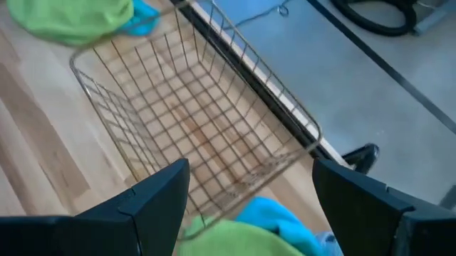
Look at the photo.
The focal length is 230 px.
**Question:** Along the approach axis only, how far from the fingertips to the bright blue cloth at (265, 214) in inches?
**Answer:** 7.3 in

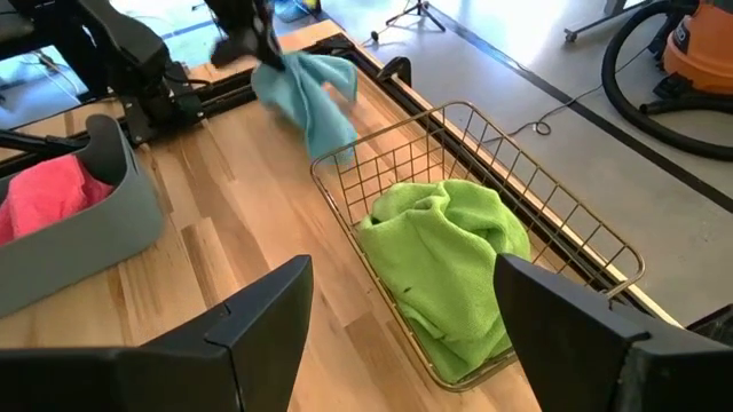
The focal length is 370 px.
**Question:** Along the approach axis only, how far from the fingertips to the green towel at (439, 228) in inches?
**Answer:** 9.2 in

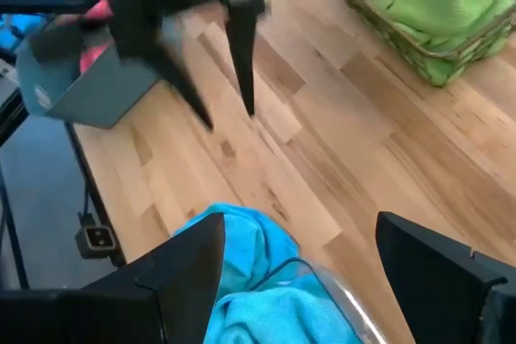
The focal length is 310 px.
**Question:** Along the approach axis only, how far from the fingertips to the blue towel at (283, 313) in inches?
**Answer:** 4.5 in

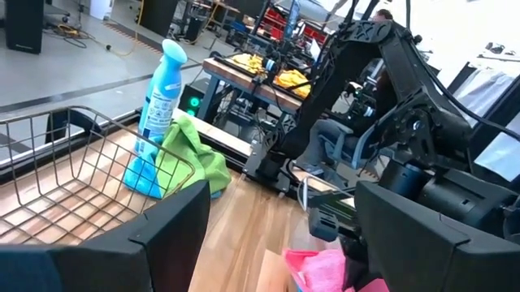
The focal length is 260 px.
**Question:** Along the approach axis only, how far from the fingertips to the pink towel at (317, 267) in inches?
**Answer:** 9.4 in

